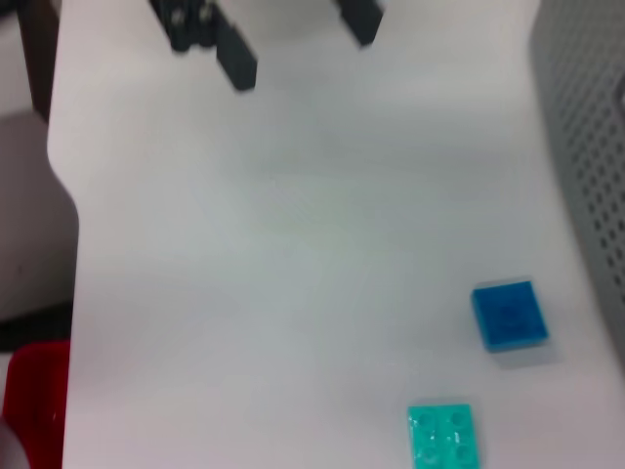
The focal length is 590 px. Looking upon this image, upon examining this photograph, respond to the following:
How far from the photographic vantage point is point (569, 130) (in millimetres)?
324

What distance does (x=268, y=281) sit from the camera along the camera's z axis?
33.9 cm

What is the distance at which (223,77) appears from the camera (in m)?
0.405

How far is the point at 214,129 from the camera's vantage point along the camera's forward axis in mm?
386

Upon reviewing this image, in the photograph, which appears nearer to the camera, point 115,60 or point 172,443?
point 172,443

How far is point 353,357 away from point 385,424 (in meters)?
0.038

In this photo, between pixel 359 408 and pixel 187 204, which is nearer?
pixel 359 408

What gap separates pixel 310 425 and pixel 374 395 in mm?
37

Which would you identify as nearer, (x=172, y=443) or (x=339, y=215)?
(x=172, y=443)

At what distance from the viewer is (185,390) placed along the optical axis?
31.4 cm

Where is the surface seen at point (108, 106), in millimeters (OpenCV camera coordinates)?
(-140, -86, 397)

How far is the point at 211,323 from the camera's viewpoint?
0.329 meters

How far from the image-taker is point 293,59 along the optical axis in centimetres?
40.9

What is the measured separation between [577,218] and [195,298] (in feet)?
0.719

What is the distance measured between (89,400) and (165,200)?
0.401ft

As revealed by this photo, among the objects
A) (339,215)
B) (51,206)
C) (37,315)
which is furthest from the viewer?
(37,315)

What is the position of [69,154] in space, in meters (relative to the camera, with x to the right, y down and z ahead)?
(-0.159, -0.052, 0.382)

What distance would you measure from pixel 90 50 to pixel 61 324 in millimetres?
815

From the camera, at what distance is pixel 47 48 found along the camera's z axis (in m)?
0.813

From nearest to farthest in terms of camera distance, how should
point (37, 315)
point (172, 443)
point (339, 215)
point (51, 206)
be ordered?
point (172, 443)
point (339, 215)
point (51, 206)
point (37, 315)

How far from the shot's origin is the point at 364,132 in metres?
0.381

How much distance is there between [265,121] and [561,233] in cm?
19.5

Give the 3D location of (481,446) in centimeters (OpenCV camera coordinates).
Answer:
(8.1, 10.5, 29.7)
